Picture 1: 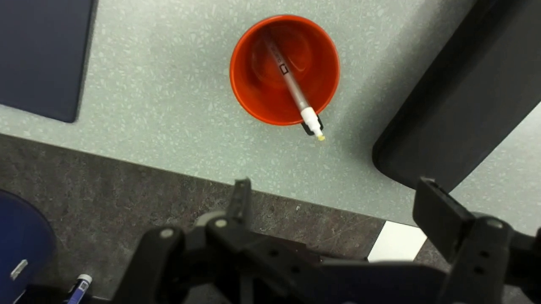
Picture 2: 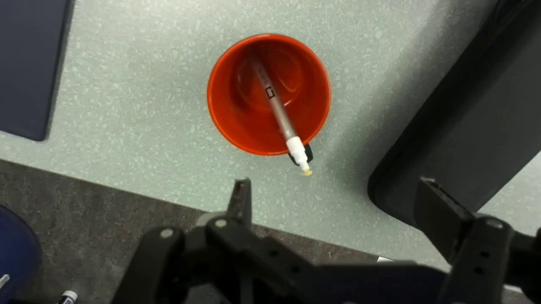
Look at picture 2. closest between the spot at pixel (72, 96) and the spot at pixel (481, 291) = spot at pixel (481, 291)
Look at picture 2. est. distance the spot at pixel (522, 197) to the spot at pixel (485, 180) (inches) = 5
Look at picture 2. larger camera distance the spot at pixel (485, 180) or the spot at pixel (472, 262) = spot at pixel (485, 180)
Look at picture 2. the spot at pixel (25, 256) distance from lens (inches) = 50
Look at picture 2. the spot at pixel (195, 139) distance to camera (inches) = 13
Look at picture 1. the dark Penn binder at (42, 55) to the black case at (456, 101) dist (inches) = 16
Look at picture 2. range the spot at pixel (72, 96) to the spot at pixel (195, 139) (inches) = 5
